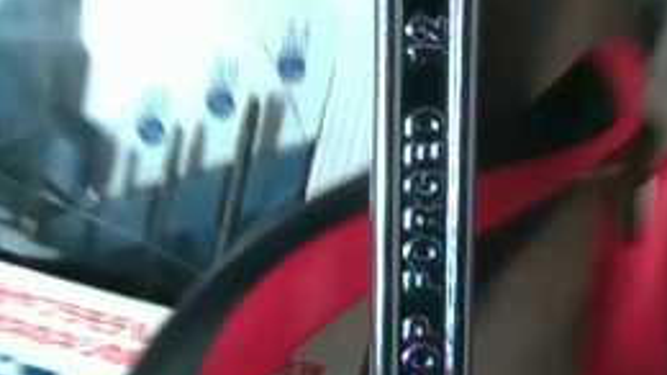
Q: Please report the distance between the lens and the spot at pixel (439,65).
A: It's about 8.1 cm away.
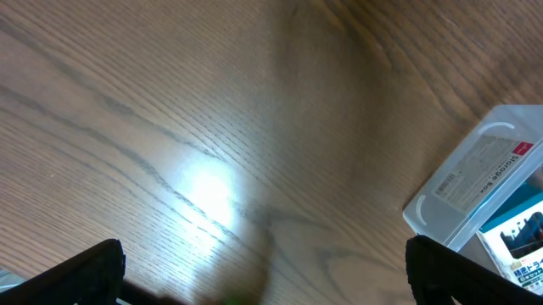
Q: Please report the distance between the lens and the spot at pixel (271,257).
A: It's about 33.7 cm away.
